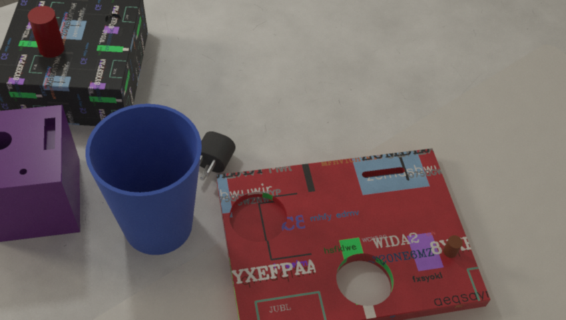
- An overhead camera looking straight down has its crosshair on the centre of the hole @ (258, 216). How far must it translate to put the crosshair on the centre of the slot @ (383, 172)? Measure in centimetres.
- 12.5 cm.
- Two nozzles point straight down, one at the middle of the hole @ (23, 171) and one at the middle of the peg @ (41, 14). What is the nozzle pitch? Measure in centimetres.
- 15.6 cm.
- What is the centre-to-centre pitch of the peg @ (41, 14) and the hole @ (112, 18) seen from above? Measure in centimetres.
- 6.7 cm.
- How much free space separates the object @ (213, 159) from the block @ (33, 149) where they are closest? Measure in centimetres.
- 10.3 cm.
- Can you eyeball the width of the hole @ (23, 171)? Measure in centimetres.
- 0.6 cm.
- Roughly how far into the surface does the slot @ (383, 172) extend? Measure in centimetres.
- 1.0 cm.
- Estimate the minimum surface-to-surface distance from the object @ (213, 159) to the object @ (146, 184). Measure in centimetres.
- 2.3 cm.
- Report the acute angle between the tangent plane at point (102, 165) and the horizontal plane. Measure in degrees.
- 83 degrees.
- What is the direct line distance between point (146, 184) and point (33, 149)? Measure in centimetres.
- 10.1 cm.
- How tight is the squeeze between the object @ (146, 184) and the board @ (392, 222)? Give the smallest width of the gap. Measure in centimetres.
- 2.5 cm.
